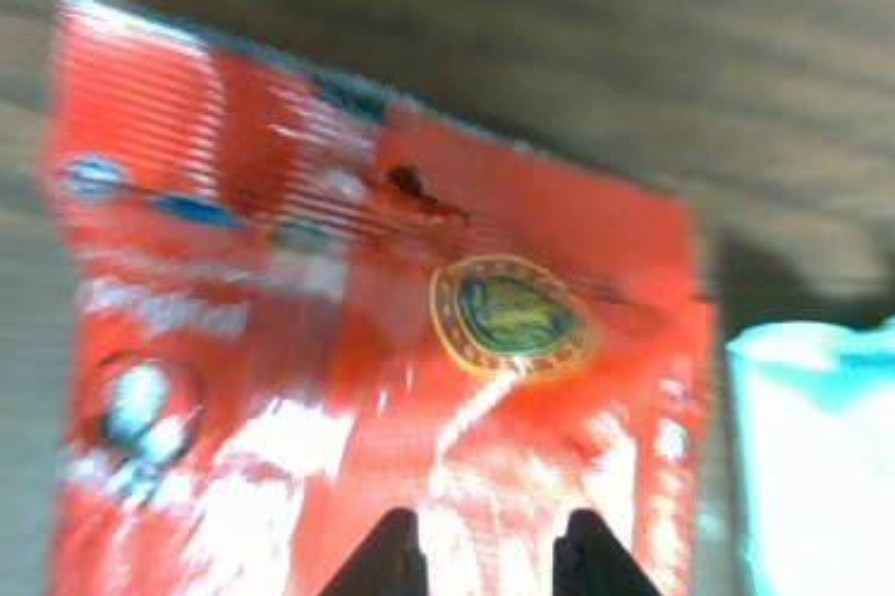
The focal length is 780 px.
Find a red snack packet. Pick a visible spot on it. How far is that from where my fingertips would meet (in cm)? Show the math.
Where the fingertips would meet: at (474, 551), depth ≈ 9.5 cm
Red snack packet: at (393, 319), depth ≈ 12.7 cm
Forward = object depth − fingertip depth = 12.7 − 9.5 = 3.2 cm
Right of the fingertips ≈ -1.3 cm
Down from the fingertips ≈ -2.7 cm
Distance = √(forward² + right² + down²) = √(3.2² + (-1.3)² + (-2.7)²) = 4.4 cm
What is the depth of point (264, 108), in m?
0.130
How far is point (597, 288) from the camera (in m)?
0.144
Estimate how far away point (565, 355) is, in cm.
13.8
